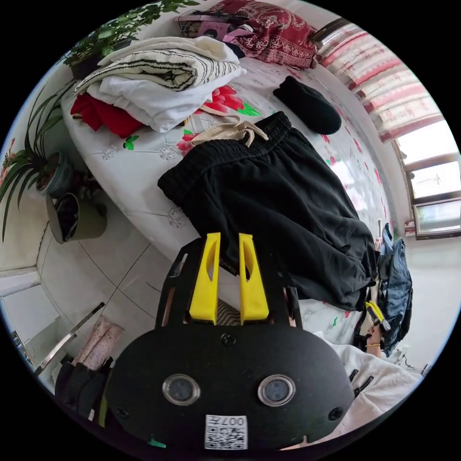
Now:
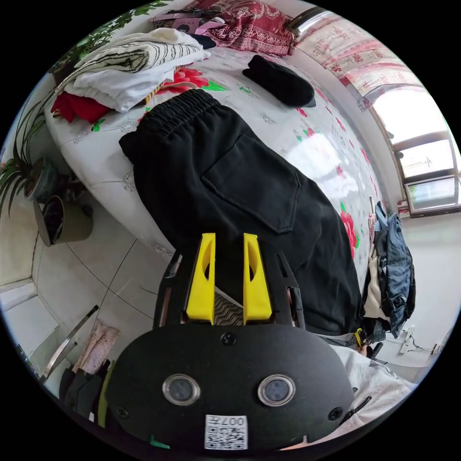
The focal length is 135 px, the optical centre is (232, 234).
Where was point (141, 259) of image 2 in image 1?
[152, 261]
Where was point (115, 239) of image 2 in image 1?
[128, 240]
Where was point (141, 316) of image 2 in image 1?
[144, 315]
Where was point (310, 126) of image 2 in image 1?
[332, 154]
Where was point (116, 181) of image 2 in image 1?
[158, 212]
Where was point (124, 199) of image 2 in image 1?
[167, 231]
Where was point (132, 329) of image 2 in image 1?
[136, 327]
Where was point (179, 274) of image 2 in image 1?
on the gripper
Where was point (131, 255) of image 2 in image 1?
[143, 256]
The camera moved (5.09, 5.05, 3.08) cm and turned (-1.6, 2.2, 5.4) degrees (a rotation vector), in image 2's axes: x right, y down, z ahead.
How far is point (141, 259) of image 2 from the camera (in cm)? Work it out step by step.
Match in image 1: (152, 261)
Lens distortion: too large to triangulate
Depth ≈ 79.0 cm
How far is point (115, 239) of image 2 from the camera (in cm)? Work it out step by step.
Match in image 1: (128, 240)
Lens distortion: too large to triangulate
Depth ≈ 72.3 cm
